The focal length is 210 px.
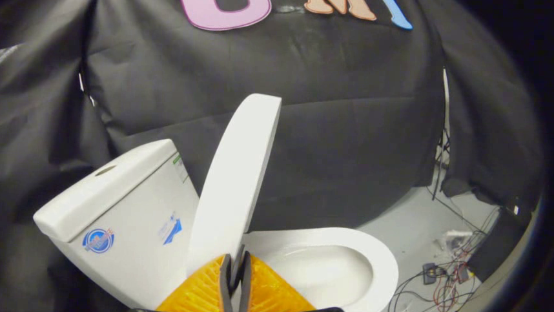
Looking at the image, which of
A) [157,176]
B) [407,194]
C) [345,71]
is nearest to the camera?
[157,176]

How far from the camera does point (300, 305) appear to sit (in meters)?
0.07

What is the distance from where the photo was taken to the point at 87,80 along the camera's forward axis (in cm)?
39.3

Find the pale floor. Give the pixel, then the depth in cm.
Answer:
(415, 227), 71.2 cm

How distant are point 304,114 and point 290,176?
20.9 cm

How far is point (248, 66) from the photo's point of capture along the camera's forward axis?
0.53m

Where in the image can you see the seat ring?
(390, 273)

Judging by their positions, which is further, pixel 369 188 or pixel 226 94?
pixel 369 188

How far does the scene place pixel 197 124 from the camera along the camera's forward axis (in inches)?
20.84

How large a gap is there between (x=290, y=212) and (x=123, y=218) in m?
0.53

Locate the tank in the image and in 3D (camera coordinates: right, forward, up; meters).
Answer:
(124, 221), at (-0.189, 0.202, -0.091)

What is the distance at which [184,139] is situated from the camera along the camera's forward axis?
52.6 cm

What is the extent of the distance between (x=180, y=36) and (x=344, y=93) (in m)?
0.51

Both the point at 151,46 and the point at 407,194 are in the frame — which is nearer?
the point at 151,46

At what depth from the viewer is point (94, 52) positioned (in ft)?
1.24

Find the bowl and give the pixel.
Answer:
(331,273)

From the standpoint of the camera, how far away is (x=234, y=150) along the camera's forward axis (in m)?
0.13

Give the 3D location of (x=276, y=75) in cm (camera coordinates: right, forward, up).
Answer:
(0.6, 54.5, 25.4)

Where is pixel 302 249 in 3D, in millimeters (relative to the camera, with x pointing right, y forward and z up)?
(49, 327, -180)

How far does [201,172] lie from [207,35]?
0.46m

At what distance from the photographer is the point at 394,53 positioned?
0.60m
